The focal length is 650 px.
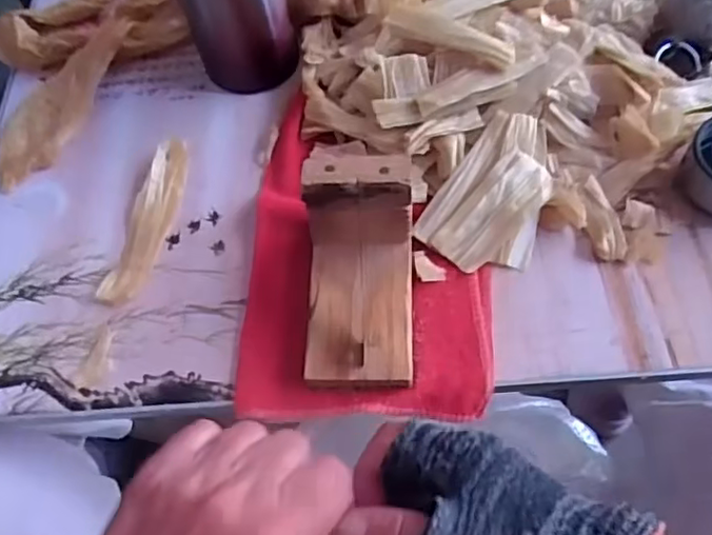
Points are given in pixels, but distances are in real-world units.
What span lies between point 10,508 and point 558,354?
333mm

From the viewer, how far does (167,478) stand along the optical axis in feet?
0.85

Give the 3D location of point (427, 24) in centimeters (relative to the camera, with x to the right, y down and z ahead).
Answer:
(4.8, -16.4, 44.2)

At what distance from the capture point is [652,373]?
1.213 feet

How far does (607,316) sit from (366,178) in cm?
16.8

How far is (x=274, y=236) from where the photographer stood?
0.42 metres

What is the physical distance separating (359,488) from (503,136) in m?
0.24

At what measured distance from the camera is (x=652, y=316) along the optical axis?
385 mm

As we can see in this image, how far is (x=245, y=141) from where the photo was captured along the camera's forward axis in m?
0.47

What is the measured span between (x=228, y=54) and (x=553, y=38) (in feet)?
0.74

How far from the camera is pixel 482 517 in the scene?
0.24 metres

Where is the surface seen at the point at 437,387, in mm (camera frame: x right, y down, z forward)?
(46, 68, 370)

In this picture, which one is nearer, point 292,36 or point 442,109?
point 442,109

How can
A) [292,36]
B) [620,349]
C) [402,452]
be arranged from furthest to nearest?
[292,36] > [620,349] > [402,452]

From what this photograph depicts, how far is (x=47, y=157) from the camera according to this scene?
46.6 centimetres

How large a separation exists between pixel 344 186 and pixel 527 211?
0.13m

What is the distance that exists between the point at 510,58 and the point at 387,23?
0.09 metres

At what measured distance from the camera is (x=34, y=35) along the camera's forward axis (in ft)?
1.66

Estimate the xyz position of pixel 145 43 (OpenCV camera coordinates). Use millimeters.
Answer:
(-164, -174, 509)

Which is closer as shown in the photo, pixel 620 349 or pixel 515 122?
pixel 620 349

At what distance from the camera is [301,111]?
46.0 centimetres

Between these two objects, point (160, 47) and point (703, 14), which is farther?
point (160, 47)

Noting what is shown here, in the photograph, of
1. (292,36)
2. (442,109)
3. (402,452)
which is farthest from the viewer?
(292,36)
